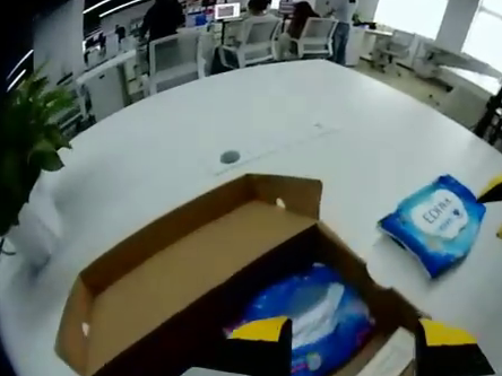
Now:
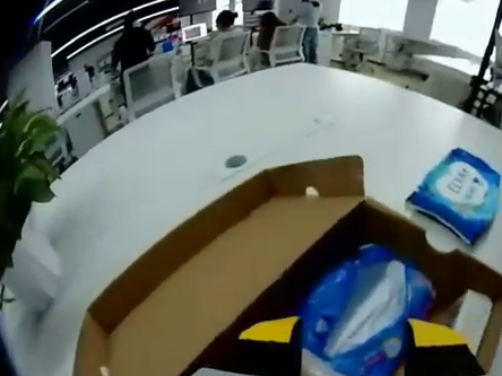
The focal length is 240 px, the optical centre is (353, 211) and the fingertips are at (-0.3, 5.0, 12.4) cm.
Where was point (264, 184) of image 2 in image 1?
[244, 188]
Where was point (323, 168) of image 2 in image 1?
[292, 185]
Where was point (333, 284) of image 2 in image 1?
[275, 295]
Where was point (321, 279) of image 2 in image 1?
[269, 287]
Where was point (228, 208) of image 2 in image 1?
[210, 205]
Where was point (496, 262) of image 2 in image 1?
[446, 304]
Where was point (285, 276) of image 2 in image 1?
[232, 279]
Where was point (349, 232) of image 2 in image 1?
[301, 249]
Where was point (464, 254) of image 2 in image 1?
[397, 294]
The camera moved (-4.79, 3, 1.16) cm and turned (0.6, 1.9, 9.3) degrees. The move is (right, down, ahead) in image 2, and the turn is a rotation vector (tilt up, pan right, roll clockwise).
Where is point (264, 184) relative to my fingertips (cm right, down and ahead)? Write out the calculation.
Same point in image 1: (244, 188)
Lens distortion: too large to triangulate
Depth by eye ≈ 29.6 cm
Right of the camera ≈ -11.7 cm
Down from the camera ≈ -3.5 cm
From the fingertips = (right, down, depth) − fingertips = (-11.7, -3.5, 29.6) − (-0.3, 5.0, 12.4) = (-11.4, -8.5, 17.2) cm
Between the fingers? no
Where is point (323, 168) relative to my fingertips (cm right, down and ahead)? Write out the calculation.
Same point in image 1: (292, 185)
Lens distortion: small
Corrected for the turn = (292, 185) rotated by (-0.6, -1.9, -9.3) degrees = (280, 198)
Parallax in x = 280 − 323 = -43 px
Pixels from centre = 280 − 353 = -73 px
Depth = (focal length × move right − pixels from centre × move ahead) ÷ parallax = (240 × (-4.79) − (-73) × 1.16) ÷ (-43) = (-1149.6 − (-84.68)) ÷ (-43) = -1064.92 ÷ (-43) = 24.8 cm
Right of the camera = (x − centre x) × depth ÷ focal length = (323 − 353) × 24.8 ÷ 240 = -3.1 cm
Down from the camera = (y − centre y) × depth ÷ focal length = (168 − 211) × 24.8 ÷ 240 = -4.4 cm
From the fingertips = (right, down, depth) − fingertips = (-3.1, -4.4, 24.8) − (-0.3, 5.0, 12.4) = (-2.8, -9.4, 12.4) cm
Between the fingers? no
